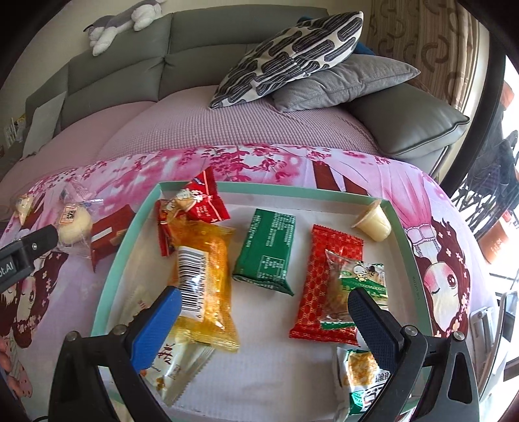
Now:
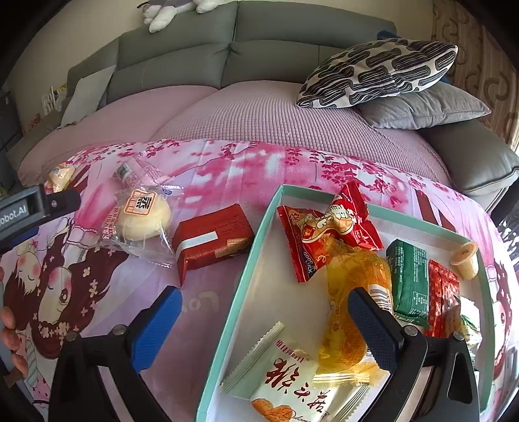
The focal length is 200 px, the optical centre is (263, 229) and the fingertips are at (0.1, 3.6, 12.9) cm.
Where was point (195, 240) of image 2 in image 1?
[99, 235]
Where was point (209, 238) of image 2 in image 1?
[106, 232]
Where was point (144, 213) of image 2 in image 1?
[70, 221]
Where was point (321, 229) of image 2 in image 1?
[173, 211]
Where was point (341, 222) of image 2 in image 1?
[182, 202]
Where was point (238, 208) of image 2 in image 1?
[128, 207]
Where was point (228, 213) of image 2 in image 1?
[120, 212]
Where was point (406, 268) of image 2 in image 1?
[258, 234]
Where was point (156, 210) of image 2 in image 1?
[78, 218]
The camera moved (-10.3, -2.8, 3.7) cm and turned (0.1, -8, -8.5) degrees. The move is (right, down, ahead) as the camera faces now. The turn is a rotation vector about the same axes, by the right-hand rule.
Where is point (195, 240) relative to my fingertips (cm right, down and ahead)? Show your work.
In image 1: (99, 235)
Lens distortion: too large to triangulate
Depth ≈ 15.7 cm
Right of the camera ≈ -5.5 cm
Down from the camera ≈ 0.9 cm
Offset = (right, down, depth) - fingertips = (-5.5, 0.9, 15.7) - (0.1, 3.6, 12.9) = (-5.6, -2.7, 2.8) cm
Would the fingertips close on that exact spot? no
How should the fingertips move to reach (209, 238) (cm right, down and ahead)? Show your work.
In image 1: (106, 232)
Lens distortion: too large to triangulate
Depth ≈ 16.0 cm
Right of the camera = (x - centre x) * depth / focal length = (209 - 263) * 16.0 / 200 = -4.3 cm
Down from the camera = (y - centre y) * depth / focal length = (238 - 229) * 16.0 / 200 = 0.7 cm
Offset = (right, down, depth) - fingertips = (-4.3, 0.7, 16.0) - (0.1, 3.6, 12.9) = (-4.4, -2.9, 3.1) cm
Would the fingertips close on that exact spot? no
